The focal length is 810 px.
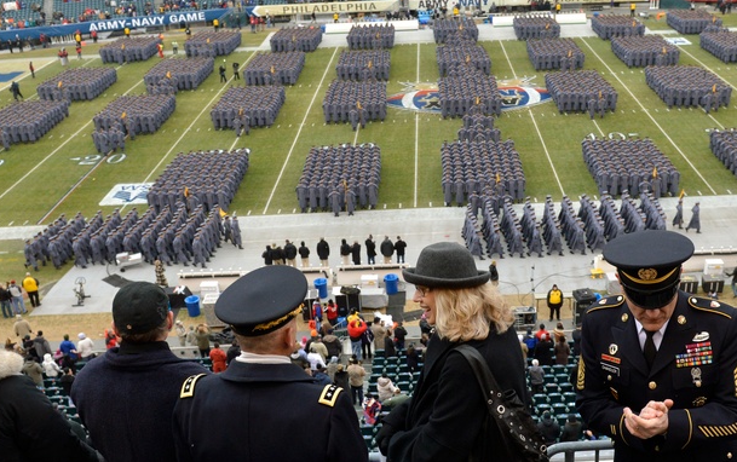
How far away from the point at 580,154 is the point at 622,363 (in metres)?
26.1

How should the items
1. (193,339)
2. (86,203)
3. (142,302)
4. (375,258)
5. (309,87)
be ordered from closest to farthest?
(142,302) < (193,339) < (375,258) < (86,203) < (309,87)

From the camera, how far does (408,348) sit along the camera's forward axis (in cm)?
1560

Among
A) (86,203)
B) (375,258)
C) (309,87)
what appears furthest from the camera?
(309,87)

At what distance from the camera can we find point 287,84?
1655 inches

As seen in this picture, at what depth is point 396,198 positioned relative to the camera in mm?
27130

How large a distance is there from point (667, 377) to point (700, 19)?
48324 mm

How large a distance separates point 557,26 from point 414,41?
29.2 feet

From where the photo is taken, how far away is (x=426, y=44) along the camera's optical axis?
163ft

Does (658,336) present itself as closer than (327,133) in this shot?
Yes

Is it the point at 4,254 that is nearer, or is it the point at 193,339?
the point at 193,339

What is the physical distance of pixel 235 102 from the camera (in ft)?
118

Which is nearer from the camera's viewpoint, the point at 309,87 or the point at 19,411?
the point at 19,411

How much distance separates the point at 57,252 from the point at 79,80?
19836 millimetres

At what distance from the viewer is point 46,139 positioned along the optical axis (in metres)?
36.2

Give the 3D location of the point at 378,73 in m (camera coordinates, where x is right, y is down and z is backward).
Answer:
(0.53, -8.04, -41.32)

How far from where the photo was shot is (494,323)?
396 centimetres

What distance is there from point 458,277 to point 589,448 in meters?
1.45

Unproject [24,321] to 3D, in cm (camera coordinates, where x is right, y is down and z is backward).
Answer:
(-829, 218, -2078)

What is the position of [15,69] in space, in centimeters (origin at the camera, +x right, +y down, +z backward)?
(-2040, -942, -4950)

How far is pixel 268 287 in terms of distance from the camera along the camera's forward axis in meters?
3.98

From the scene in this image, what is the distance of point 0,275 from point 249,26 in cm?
3748

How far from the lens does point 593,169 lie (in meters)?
27.2
